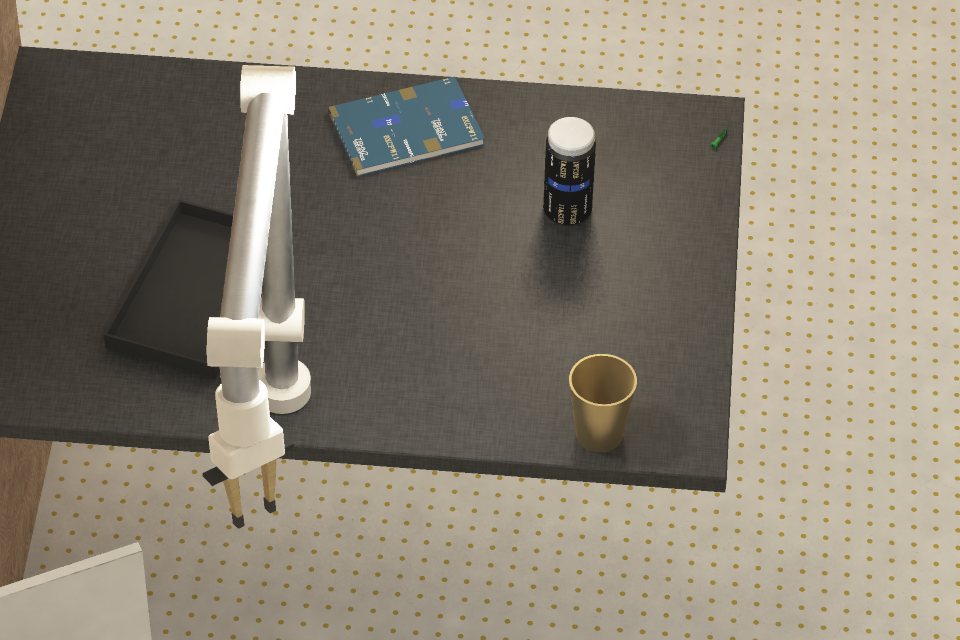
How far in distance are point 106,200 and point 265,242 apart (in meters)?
0.787

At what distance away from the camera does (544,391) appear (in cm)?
427.0

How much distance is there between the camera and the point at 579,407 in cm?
414.1

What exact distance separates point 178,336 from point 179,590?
0.781m

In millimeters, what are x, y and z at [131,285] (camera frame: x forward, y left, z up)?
(4342, 453, 45)

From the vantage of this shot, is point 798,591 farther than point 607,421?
Yes

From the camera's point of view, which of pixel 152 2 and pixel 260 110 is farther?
pixel 152 2

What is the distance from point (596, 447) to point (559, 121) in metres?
0.458

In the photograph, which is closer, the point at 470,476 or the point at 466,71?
the point at 470,476

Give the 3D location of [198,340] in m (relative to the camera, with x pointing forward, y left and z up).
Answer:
(4.313, 0.364, -0.026)

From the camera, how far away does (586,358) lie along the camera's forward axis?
4.165 m

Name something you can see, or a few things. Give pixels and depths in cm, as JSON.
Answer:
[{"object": "cup", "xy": [601, 400], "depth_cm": 422.1}]

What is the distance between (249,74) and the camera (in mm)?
3818

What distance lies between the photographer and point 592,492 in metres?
5.126

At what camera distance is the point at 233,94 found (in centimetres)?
460.7

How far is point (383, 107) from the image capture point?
4.576 meters

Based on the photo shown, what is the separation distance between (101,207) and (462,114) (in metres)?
0.510

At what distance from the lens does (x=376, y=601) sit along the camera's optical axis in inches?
196.33
